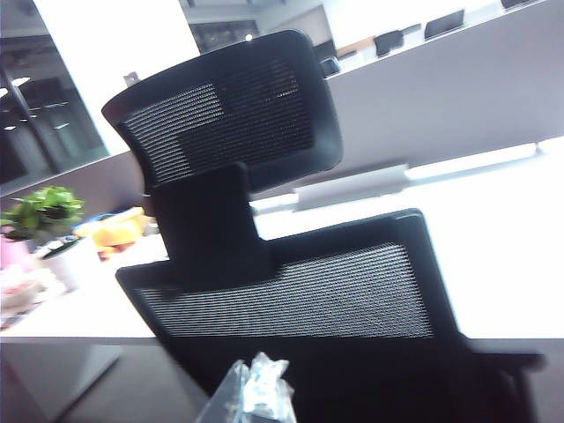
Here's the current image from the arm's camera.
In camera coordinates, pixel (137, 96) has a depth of 18.2in.
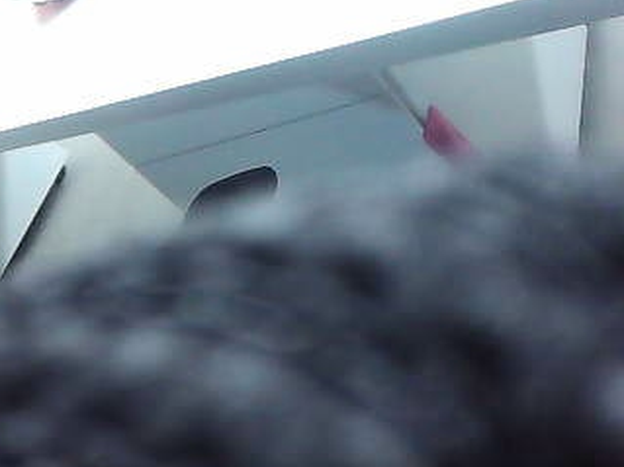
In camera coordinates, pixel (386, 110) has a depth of 37.1in.
